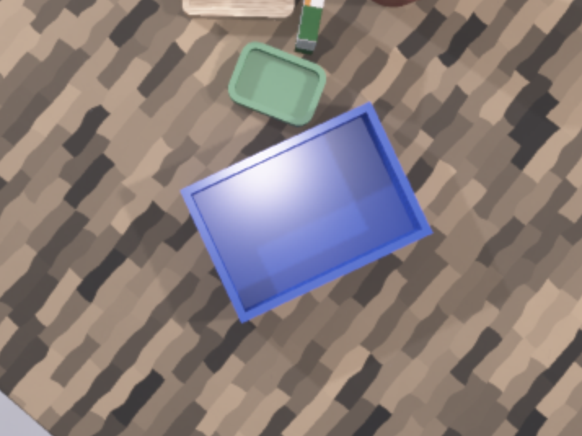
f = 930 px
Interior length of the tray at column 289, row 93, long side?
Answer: ~6.3 centimeters
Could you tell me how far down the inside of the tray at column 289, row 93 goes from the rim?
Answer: ~0.9 centimeters
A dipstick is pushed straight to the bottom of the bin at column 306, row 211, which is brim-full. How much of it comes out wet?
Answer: ~3.5 centimeters
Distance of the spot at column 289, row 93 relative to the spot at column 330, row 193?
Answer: ~8.9 centimeters
